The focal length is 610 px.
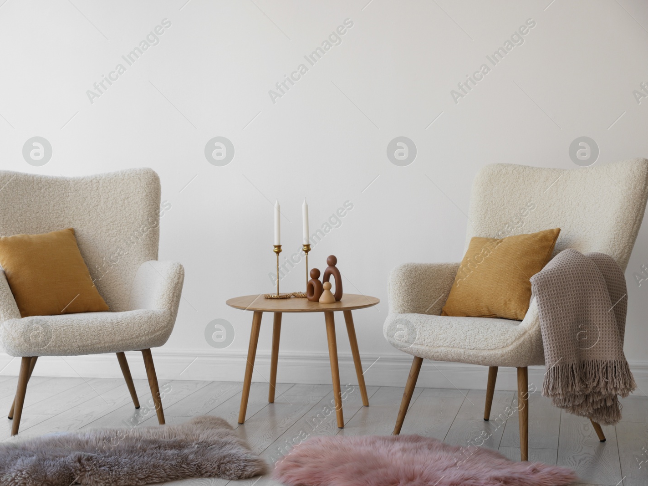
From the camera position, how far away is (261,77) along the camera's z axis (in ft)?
9.26

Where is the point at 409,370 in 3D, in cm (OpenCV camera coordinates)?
(38, 57, 273)

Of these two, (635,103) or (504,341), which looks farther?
(635,103)

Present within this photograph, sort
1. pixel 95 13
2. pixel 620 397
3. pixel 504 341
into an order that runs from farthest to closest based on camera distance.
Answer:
pixel 95 13 → pixel 620 397 → pixel 504 341

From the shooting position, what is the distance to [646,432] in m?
2.04

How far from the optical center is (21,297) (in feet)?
6.93

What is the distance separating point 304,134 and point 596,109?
1246mm

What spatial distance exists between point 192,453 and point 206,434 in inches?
5.9

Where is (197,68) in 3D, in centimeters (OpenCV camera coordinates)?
(-60, -83, 288)

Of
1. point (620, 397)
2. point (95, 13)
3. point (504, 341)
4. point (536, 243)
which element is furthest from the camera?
point (95, 13)

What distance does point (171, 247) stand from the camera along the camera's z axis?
293cm

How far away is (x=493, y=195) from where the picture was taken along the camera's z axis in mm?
2303

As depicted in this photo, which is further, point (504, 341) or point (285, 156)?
point (285, 156)

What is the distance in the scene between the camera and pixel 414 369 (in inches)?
76.6

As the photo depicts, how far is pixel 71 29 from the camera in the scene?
118 inches

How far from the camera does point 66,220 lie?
244cm

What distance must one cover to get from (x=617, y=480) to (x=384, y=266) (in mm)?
1334

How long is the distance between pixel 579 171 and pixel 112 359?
2.24 m

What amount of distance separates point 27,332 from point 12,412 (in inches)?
20.7

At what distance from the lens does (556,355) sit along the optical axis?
64.5 inches

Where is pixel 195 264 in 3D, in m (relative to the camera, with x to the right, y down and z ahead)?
(-0.62, 0.11, 2.91)

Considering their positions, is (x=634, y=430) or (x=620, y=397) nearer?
(x=634, y=430)

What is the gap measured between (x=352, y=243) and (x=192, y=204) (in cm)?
80
